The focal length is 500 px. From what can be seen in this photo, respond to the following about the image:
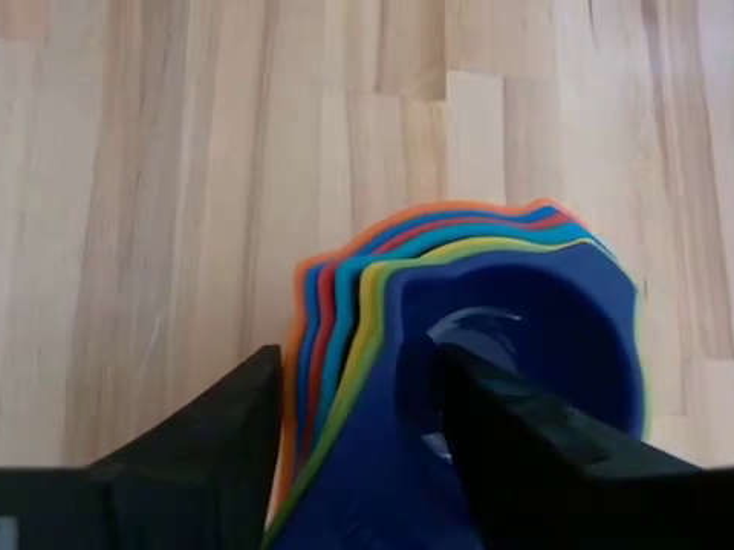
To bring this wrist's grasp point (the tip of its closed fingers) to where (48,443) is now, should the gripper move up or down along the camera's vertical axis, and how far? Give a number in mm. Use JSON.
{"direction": "down", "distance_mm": 30}

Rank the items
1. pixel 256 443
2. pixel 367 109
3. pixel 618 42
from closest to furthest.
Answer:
pixel 256 443, pixel 367 109, pixel 618 42

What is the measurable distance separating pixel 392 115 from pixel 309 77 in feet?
0.103

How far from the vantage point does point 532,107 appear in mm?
190

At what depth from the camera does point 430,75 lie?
0.180 metres

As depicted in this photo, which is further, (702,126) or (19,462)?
(702,126)

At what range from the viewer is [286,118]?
0.539 feet

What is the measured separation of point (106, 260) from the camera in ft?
0.472

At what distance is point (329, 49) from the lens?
17.2 centimetres

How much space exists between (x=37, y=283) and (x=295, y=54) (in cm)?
11.1

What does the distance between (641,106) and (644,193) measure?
35 mm

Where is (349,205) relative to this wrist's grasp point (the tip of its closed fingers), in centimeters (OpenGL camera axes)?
(-0.6, 4.2, -5.7)

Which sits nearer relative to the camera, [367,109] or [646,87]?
[367,109]

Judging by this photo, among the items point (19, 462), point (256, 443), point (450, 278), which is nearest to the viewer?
point (256, 443)

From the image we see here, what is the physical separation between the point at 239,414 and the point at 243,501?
0.041 feet

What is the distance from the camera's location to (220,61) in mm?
161

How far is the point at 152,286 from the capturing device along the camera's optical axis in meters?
0.146

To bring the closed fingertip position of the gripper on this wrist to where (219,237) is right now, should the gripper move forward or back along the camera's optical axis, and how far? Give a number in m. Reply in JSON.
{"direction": "forward", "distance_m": 0.044}

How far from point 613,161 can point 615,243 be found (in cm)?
3.2

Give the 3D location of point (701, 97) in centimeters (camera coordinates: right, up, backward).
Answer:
(13.3, 7.1, -21.1)

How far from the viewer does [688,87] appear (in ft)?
0.688

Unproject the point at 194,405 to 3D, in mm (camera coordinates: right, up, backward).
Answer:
(-25, -19, -71)

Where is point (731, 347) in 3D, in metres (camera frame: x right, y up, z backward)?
(0.137, -0.027, -0.199)

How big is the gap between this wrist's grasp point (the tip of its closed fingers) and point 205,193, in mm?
82

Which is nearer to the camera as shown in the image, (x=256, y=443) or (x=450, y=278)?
(x=256, y=443)

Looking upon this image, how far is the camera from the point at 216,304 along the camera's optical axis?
0.151 meters

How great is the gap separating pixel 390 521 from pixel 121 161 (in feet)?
0.422
